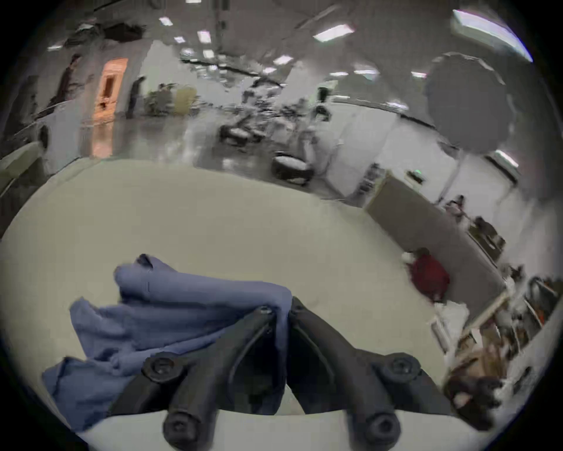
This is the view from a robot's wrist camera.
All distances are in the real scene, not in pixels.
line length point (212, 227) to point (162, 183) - 12.0 inches.
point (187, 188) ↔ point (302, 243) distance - 18.1 inches.
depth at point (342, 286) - 17.6 inches.
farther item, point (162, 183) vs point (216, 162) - Point (216, 162).
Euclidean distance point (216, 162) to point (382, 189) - 82.6 inches.
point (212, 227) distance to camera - 17.4 inches.
